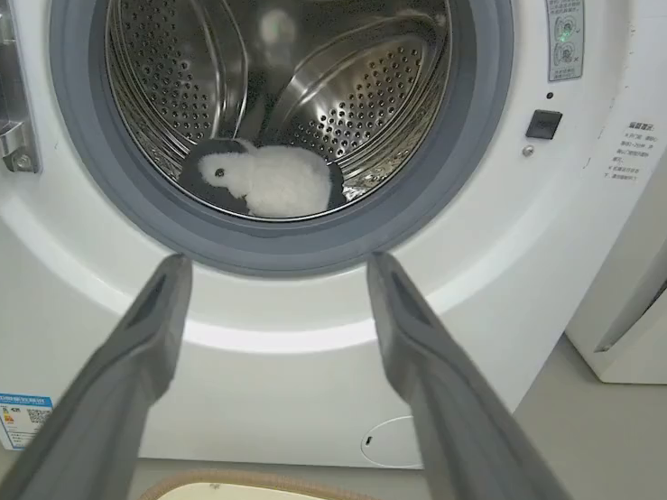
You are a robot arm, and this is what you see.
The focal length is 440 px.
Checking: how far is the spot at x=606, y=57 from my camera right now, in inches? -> 13.1 inches
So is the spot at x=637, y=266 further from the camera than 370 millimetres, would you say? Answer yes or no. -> yes
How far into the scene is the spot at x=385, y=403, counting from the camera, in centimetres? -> 50.7 centimetres
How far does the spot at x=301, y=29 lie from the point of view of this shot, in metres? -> 0.641 metres
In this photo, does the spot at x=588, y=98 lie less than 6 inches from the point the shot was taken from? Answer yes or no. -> no
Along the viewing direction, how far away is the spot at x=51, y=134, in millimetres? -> 325 millimetres
